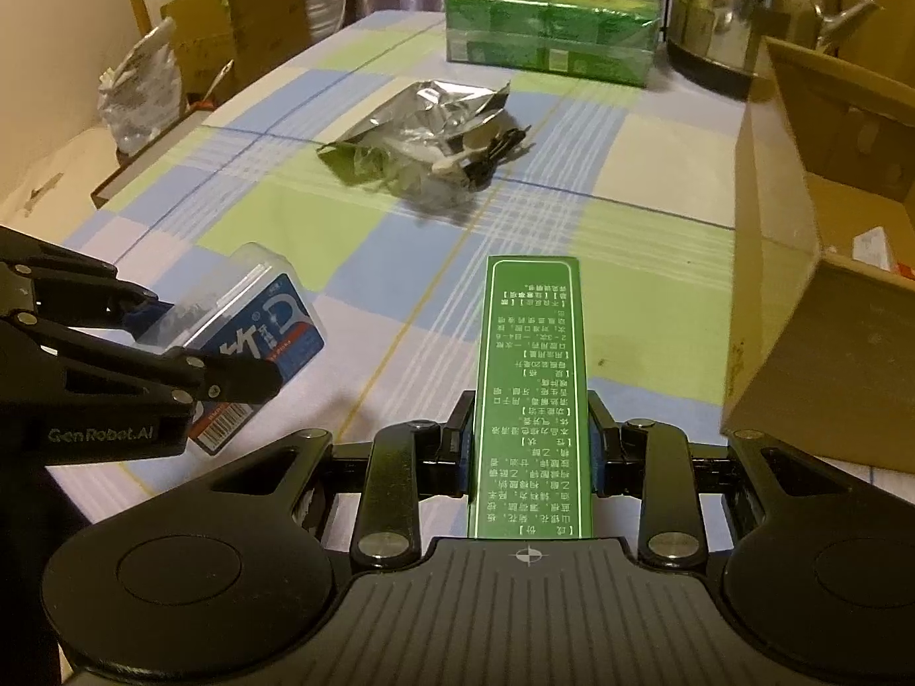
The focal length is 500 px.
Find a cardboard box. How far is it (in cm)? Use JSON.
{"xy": [880, 356], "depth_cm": 17.2}
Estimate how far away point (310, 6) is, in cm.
128.2
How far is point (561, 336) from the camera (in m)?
0.131
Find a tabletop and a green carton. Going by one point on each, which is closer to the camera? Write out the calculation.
Tabletop: at (371, 223), depth ≈ 36.5 cm
Green carton: at (530, 395), depth ≈ 12.0 cm
Compare the depths: 12.0 < 36.5
Closer to the camera: green carton
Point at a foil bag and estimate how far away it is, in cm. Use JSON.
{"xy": [424, 124], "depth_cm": 42.5}
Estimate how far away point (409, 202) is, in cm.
38.5
